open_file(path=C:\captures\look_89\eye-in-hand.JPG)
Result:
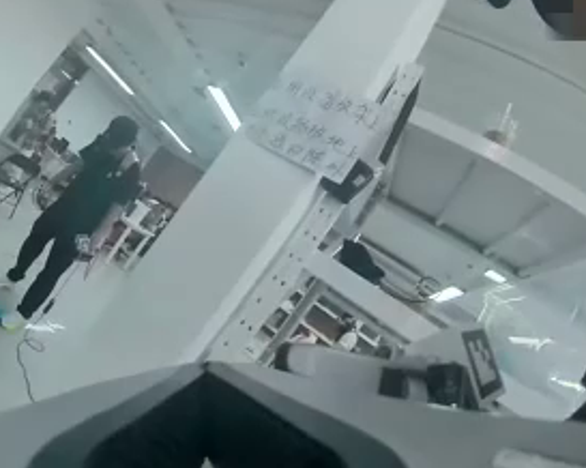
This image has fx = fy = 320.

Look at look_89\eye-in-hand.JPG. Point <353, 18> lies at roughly 77cm from the camera.
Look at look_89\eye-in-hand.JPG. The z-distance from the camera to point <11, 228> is 252cm.
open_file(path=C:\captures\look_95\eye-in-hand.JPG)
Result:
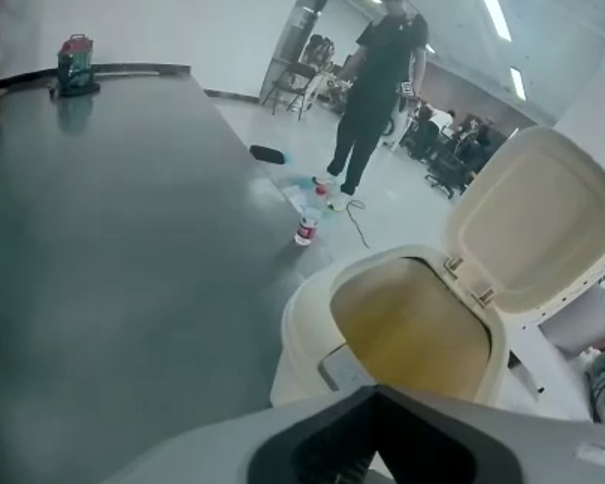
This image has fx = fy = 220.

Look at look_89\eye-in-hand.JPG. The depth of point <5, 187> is 276cm.
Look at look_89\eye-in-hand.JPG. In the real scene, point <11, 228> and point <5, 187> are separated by 69cm, point to point.
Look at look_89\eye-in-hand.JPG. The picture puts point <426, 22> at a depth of 89cm.
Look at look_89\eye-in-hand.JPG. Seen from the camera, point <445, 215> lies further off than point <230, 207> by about 49cm.
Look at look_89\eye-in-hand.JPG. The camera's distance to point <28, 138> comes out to 292cm.
